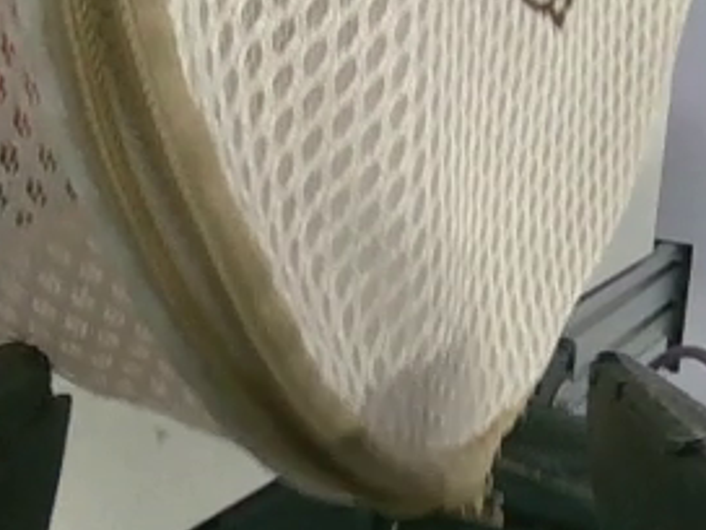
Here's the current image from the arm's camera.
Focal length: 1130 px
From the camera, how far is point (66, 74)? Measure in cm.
The camera is 10.2 centimetres from point (66, 74).
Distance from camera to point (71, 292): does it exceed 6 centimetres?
yep
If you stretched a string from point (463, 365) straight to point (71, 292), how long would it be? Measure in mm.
The distance is about 55 millimetres.
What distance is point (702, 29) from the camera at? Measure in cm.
The depth is 72.6 centimetres.
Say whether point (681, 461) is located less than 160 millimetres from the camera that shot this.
yep
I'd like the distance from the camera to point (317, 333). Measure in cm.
About 12.9 centimetres from the camera.
